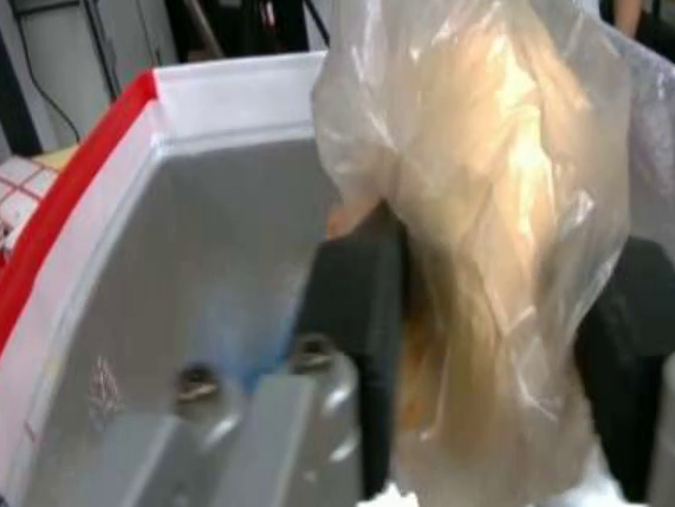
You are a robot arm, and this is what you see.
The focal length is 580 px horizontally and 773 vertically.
Estimate, in the real 3D scene, the distance from point x=43, y=163 to point x=147, y=143. In inches, please.
=> 40.2
Work out how far point x=12, y=157 is from the camera's viewpoint. In inches, please.
=> 45.2
Would you say point x=86, y=160 or point x=43, y=163 is farther from the camera?
=> point x=43, y=163
